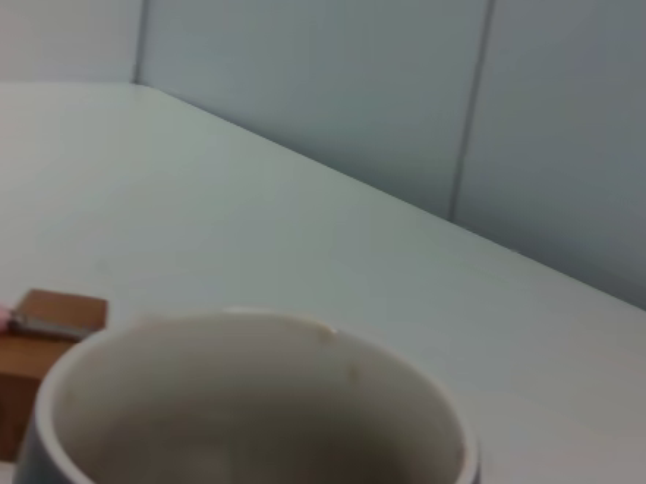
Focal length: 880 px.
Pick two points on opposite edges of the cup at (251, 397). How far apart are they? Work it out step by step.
True span ≈ 7.5 cm
Endpoints: (38, 397), (447, 397)
Span in pixels = 447 − 38 = 409 px
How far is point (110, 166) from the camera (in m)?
0.59
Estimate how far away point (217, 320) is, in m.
0.19
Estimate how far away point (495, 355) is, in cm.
41.0
